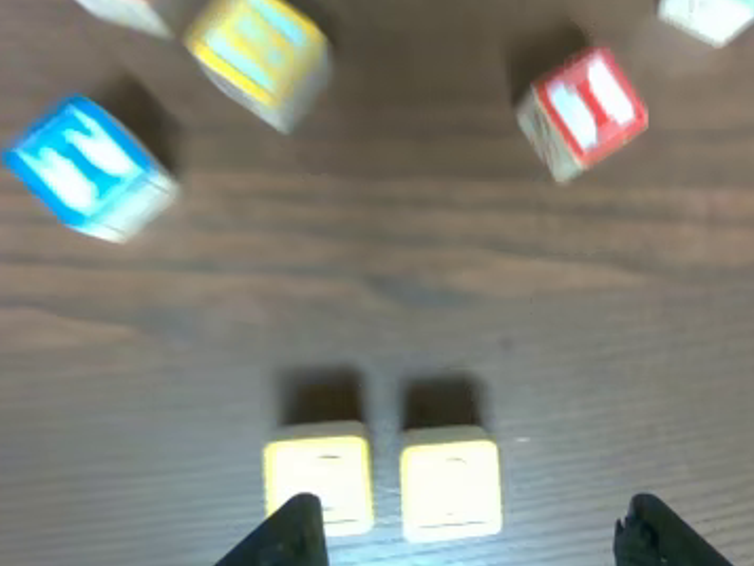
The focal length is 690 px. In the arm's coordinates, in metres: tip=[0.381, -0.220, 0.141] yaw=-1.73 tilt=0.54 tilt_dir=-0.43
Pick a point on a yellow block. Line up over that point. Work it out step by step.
Yellow block: at (319, 457)
Spot straight below the gripper: (396, 410)
Offset right in the image ≈ -0.026 m
Offset up in the image ≈ -0.010 m
Image right, in the arm's axes = (cos(yaw), sin(yaw)) = (cos(-1.73), sin(-1.73)) = (-0.159, -0.987)
Image up, in the arm's axes = (-sin(yaw), cos(yaw)) = (0.987, -0.159)
Move = offset right * image right + offset up * image up = -0.026 * (-0.159, -0.987) + (-0.010) * (0.987, -0.159) = (-0.006, 0.027) m
Target = tip + move = (0.381, -0.220) + (-0.006, 0.027) = (0.375, -0.193) m
Length of the move = sqrt((-0.006)^2 + 0.027^2) = 0.028 m
Lined up to begin with (within 0.02 m)? 0.028 >= 0.02, so no
